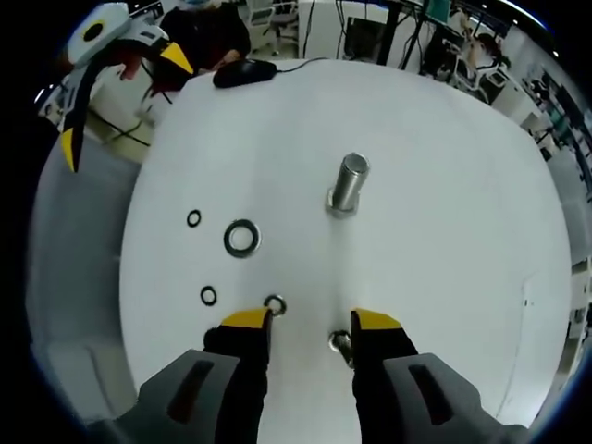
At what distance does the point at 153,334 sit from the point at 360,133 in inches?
12.99

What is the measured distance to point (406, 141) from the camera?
0.208 m

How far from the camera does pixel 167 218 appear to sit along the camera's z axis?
180 mm

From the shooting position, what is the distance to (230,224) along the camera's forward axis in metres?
0.176

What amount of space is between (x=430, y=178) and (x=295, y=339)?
0.730ft

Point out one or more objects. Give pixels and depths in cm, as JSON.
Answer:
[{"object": "small upright bolt", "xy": [340, 342], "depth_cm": 13.3}]

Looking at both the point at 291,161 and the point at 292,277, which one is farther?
the point at 291,161

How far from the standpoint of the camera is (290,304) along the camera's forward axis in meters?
0.154

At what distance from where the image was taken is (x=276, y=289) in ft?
0.519

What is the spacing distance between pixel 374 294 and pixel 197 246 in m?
0.169

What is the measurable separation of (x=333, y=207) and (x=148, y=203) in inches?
8.58

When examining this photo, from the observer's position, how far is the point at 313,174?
0.629 feet

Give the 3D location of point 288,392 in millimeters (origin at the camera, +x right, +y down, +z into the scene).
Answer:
(-13, 148, 128)

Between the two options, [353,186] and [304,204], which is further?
[304,204]

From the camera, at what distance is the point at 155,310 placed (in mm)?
149

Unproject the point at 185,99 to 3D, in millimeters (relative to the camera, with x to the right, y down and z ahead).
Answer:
(-208, -225, 249)

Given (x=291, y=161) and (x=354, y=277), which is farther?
(x=291, y=161)

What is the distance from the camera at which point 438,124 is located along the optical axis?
224mm
